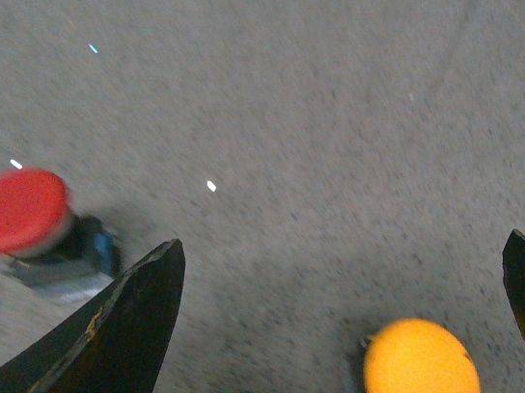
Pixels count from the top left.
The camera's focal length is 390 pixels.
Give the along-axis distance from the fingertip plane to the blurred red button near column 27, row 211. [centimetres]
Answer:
About 4.1 cm.
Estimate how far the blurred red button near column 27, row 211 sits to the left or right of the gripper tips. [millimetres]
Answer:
114 mm left.
